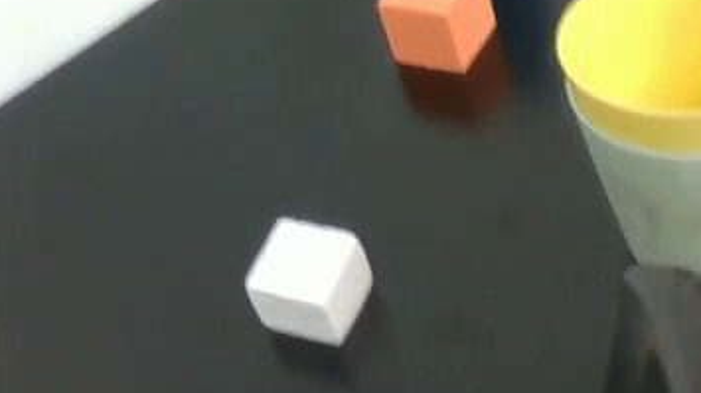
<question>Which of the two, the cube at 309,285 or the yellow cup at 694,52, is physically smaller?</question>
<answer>cube</answer>
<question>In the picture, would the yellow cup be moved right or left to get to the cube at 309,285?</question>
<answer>left</answer>
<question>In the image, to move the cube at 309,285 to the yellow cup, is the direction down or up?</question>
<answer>up</answer>
